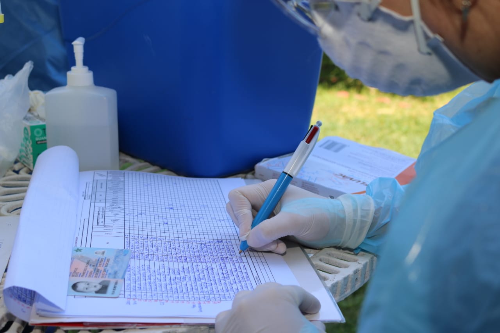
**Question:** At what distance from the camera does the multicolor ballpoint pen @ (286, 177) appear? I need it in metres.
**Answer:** 0.729 metres.

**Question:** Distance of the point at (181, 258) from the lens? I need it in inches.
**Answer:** 26.4 inches.

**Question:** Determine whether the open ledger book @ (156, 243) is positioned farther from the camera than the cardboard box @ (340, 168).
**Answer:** No.

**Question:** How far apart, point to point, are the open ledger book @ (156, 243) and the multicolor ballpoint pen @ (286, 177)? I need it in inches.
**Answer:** 5.6 inches.

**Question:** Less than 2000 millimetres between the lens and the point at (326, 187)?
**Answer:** Yes.

